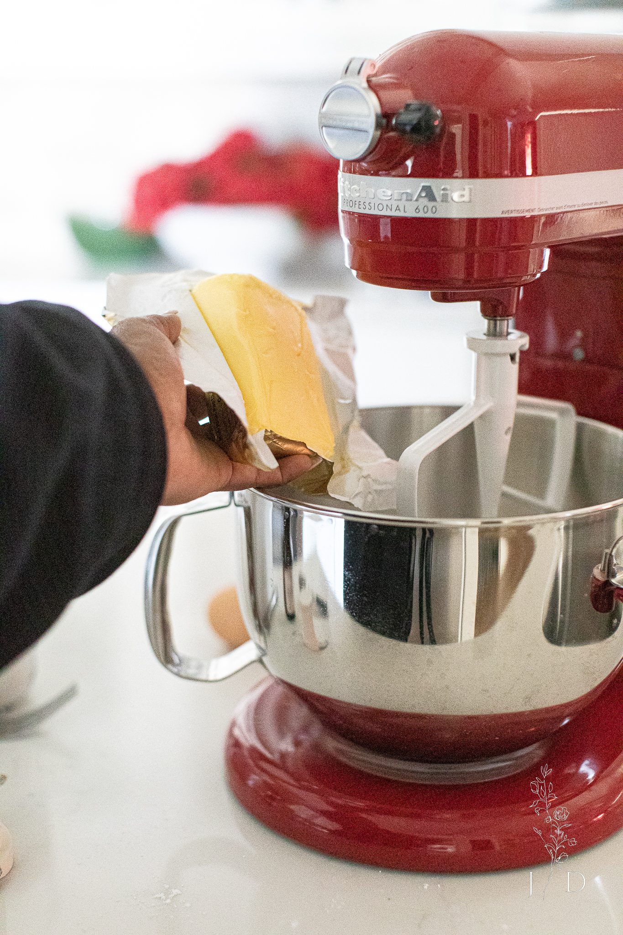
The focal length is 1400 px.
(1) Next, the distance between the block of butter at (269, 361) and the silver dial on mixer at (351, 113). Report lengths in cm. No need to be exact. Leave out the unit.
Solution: 14
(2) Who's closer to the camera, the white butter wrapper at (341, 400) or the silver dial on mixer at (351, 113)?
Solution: silver dial on mixer
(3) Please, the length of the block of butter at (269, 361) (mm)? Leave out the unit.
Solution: 113
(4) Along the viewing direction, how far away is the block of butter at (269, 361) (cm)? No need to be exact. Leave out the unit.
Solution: 75
